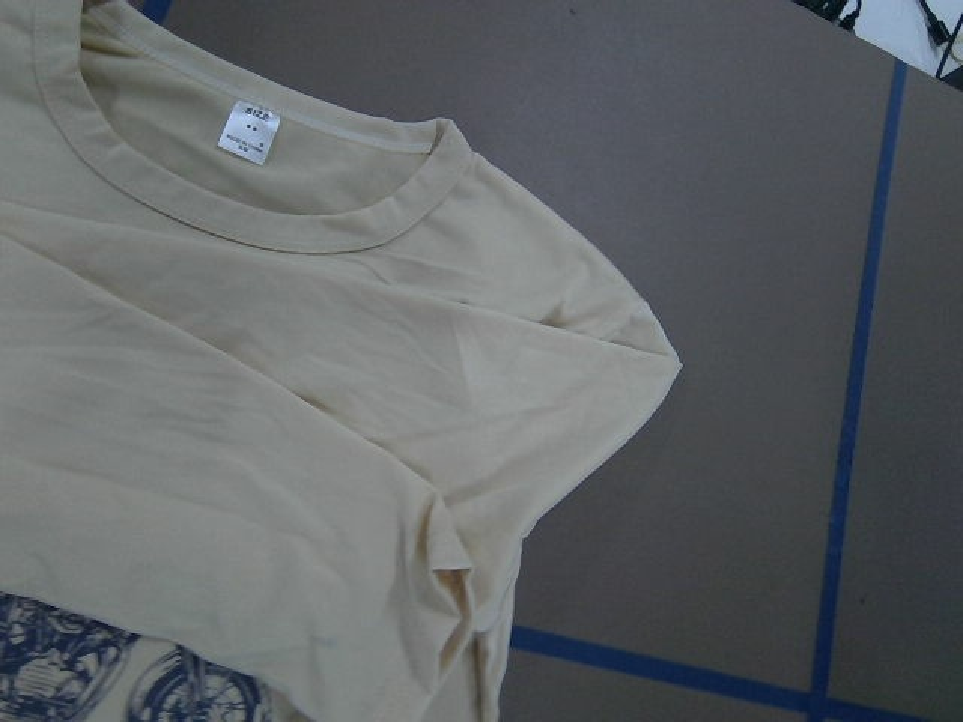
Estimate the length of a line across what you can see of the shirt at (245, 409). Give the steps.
Real span ≈ 24.4 cm
Edge pixels: (152, 636), (368, 115)
Span in pixels = √((368 − 152)² + (636 − 115)²) = 564 px
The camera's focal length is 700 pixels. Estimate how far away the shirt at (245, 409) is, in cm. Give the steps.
Distance from the camera = focal length × real span ÷ span in pixels = 700 × 24.4 ÷ 564 = 30.3 cm
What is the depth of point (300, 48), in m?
0.330
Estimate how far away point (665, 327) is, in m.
0.360
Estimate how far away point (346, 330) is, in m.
0.312
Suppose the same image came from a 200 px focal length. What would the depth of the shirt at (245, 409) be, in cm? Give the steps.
Distance from the camera = focal length × real span ÷ span in pixels = 200 × 24.4 ÷ 564 = 8.7 cm
